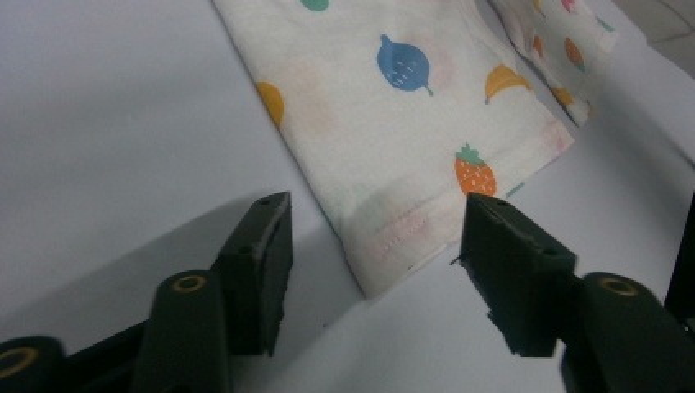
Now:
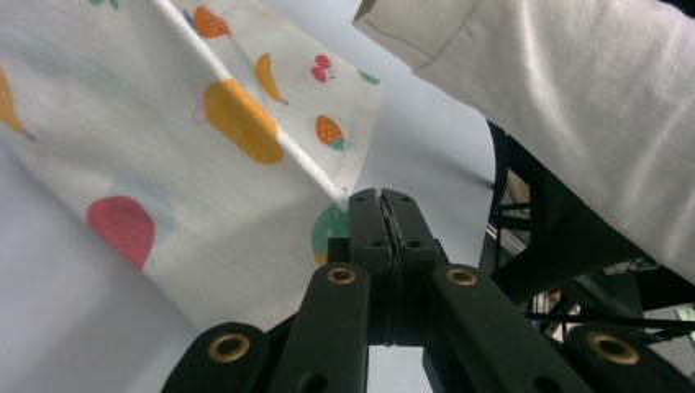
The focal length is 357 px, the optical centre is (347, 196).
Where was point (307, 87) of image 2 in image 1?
[557, 10]
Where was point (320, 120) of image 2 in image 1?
[568, 41]
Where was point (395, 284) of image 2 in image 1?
moved
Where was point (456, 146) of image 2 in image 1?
[670, 116]
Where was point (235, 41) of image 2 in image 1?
out of view
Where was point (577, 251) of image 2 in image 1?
out of view
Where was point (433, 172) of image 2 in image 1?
[651, 128]
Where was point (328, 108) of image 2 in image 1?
[573, 35]
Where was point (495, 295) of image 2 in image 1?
on the gripper
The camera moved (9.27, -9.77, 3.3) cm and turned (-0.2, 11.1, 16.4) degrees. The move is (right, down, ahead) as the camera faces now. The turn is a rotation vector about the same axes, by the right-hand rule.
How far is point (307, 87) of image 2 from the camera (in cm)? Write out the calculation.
Same point in image 1: (557, 10)
Lens distortion: small
Without the rotation = (557, 10) rotated by (0.2, -11.1, -16.4) degrees = (419, -17)
Shift in x = 419 - 307 = 112 px
Pixels from centre = 419 - 347 = 72 px
Depth = (focal length * move right - pixels from centre * move ahead) / shift = (357 * 9.27 - 72 * 3.3) / 112 = (3309.39 - 237.6) / 112 = 3071.79 / 112 = 27.4 cm
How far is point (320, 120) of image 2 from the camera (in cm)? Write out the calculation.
Same point in image 1: (568, 41)
Lens distortion: small
Without the rotation = (568, 41) rotated by (0.2, -11.1, -16.4) degrees = (436, 10)
Shift in x = 436 - 320 = 116 px
Pixels from centre = 436 - 347 = 89 px
Depth = (focal length * move right - pixels from centre * move ahead) / shift = (357 * 9.27 - 89 * 3.3) / 116 = (3309.39 - 293.7) / 116 = 3015.69 / 116 = 26.0 cm
